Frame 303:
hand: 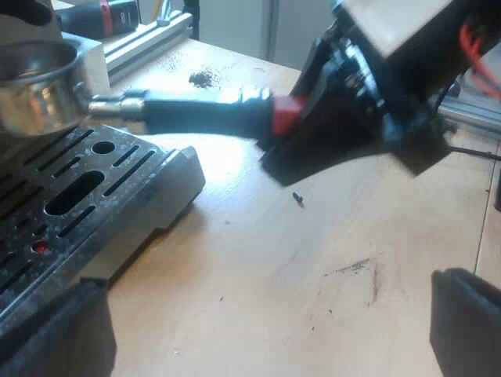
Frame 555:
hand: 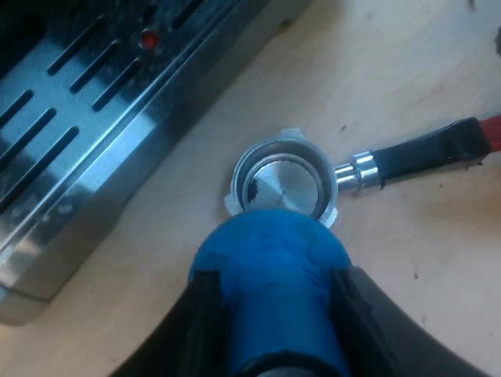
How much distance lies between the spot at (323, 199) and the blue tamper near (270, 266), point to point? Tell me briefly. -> roughly 16.9cm
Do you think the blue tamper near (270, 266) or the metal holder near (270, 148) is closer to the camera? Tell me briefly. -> The blue tamper, I think.
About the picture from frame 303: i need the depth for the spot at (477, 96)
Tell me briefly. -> About 60.6cm from the camera.
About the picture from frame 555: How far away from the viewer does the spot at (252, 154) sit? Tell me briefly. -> Somewhere near 27.4cm.
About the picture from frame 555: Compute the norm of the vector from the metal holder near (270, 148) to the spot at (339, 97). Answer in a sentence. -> That's roughly 7.8cm.
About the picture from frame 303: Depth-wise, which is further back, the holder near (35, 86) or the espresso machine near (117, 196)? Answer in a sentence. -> The espresso machine is deeper.
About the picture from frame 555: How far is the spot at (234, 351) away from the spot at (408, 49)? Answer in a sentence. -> It's about 30.1cm.
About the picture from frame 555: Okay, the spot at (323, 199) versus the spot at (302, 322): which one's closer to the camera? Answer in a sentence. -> The spot at (302, 322) is closer.
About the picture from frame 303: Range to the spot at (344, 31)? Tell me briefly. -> Maybe 24.5cm.
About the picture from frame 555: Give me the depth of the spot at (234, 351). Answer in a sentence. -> Its depth is about 8.9cm.
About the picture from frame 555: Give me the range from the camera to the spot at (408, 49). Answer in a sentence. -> The camera is 33.5cm from the spot at (408, 49).
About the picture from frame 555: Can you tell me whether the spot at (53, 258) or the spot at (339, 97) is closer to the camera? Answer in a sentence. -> The spot at (53, 258) is closest.
